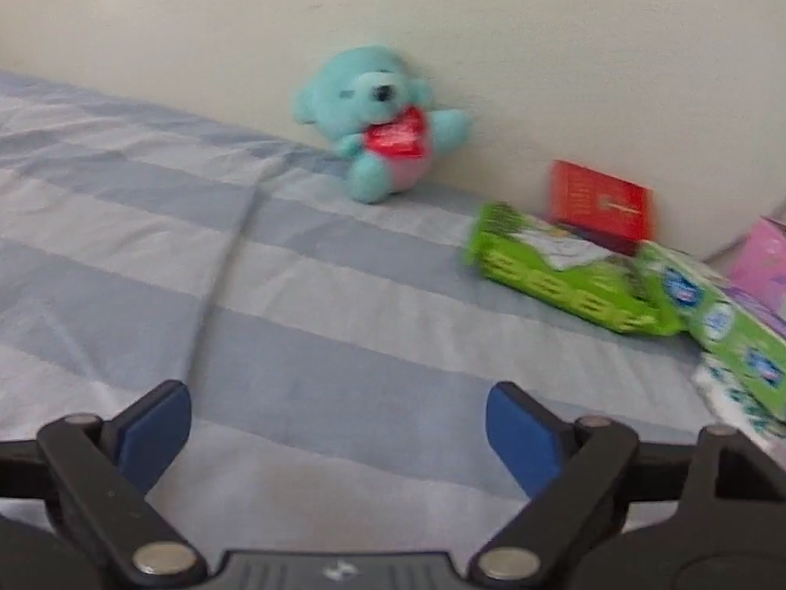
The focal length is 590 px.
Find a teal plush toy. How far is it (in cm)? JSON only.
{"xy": [365, 102], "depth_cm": 35.2}
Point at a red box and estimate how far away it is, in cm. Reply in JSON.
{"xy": [613, 212], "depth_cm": 39.8}
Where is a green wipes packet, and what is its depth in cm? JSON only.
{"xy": [517, 250], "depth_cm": 29.8}
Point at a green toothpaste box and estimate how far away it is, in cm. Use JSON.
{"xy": [782, 371], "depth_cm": 20.0}
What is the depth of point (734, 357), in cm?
23.9
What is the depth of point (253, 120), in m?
0.439
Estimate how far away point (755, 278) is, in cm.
36.1
